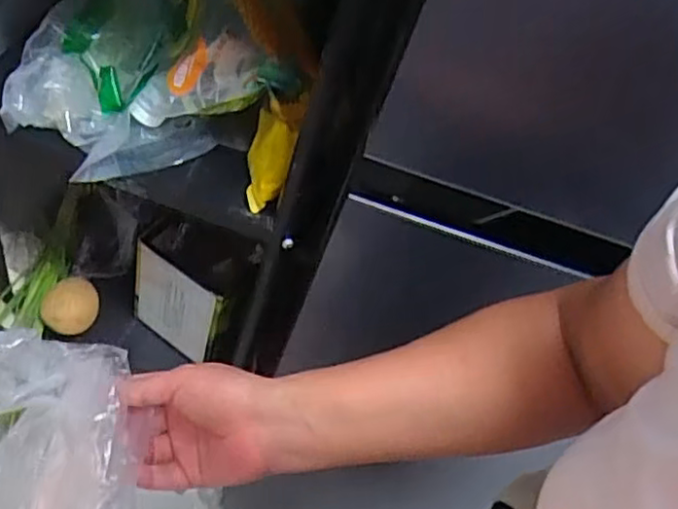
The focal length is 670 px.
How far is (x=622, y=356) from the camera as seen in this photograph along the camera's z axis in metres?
0.377

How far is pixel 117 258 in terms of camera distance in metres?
1.021

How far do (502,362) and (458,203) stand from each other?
0.511 ft

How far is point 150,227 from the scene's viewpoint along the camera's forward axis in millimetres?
974

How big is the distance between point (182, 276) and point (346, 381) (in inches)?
18.18

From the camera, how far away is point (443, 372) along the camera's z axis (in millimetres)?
428

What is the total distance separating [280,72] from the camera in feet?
2.035

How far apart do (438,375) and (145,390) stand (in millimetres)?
190

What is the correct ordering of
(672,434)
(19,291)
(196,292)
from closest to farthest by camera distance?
(672,434) < (196,292) < (19,291)

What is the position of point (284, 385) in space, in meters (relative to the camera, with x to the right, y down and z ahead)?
(-0.036, 0.084, 0.434)

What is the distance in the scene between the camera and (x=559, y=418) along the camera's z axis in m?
0.432

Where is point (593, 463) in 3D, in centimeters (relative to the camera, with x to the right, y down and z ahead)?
(11.0, 9.1, 31.2)

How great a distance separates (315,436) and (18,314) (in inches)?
27.64

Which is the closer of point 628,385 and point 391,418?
point 628,385

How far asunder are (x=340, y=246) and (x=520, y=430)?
29.7 centimetres

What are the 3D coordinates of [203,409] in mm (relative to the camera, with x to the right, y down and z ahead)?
(-86, 98, 423)

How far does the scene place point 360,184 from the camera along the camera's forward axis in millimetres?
546

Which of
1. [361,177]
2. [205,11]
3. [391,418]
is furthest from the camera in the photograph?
[205,11]

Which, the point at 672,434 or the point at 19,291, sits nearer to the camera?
the point at 672,434

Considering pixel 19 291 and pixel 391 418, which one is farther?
pixel 19 291

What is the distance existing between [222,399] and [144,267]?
0.491m

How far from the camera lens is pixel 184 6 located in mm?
660

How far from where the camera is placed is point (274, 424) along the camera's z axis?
1.359 ft
